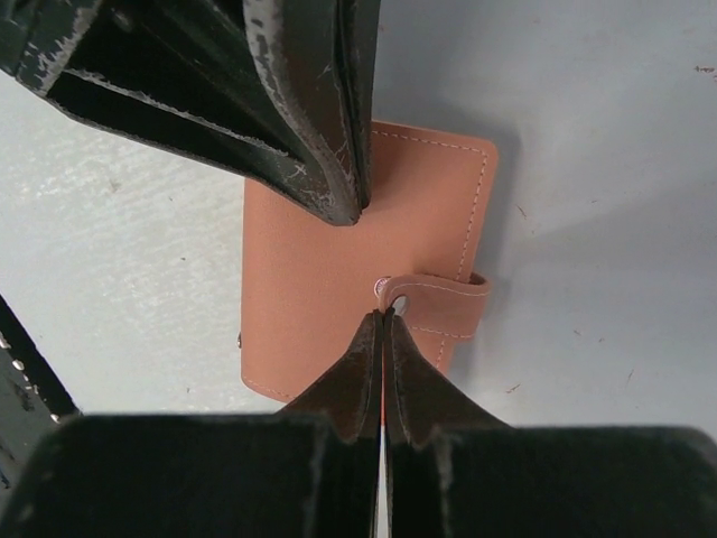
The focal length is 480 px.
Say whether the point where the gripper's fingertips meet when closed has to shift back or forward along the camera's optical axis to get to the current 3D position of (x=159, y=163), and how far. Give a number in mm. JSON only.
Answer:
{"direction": "forward", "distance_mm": 29}

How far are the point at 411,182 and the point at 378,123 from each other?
2.0 centimetres

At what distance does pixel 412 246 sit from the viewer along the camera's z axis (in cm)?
15.2

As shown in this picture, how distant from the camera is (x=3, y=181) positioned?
199 millimetres

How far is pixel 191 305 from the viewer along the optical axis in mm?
202

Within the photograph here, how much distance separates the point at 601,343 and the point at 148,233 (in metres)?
0.174

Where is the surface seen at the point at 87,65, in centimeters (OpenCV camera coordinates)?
(-4.7, -3.5, 8.6)

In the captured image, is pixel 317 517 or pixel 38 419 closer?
pixel 317 517

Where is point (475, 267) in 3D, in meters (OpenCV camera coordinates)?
(0.040, -0.001, 0.164)

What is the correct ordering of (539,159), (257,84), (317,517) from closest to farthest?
1. (317,517)
2. (257,84)
3. (539,159)

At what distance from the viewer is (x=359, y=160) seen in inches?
4.82

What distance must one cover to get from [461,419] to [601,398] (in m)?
0.126

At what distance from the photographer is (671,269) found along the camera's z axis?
0.485 ft

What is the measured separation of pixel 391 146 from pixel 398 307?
0.050 metres

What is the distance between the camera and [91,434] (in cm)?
3.4

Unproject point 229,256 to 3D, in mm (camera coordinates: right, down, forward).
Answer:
(-49, -5, 187)

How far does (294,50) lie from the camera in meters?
0.068

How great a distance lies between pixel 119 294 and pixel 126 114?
121 millimetres

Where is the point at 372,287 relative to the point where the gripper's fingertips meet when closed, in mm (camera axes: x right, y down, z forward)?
(-3, -11, 10)

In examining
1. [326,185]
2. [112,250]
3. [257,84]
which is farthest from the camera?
[112,250]

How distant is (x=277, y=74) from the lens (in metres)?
0.067

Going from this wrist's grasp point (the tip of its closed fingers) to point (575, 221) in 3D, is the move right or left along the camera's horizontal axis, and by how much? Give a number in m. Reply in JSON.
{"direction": "right", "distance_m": 0.061}

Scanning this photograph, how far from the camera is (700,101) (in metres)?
0.127

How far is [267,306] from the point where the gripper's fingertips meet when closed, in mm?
46

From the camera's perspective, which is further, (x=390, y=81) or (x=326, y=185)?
(x=390, y=81)

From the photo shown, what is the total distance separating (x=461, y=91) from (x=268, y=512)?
13.6cm
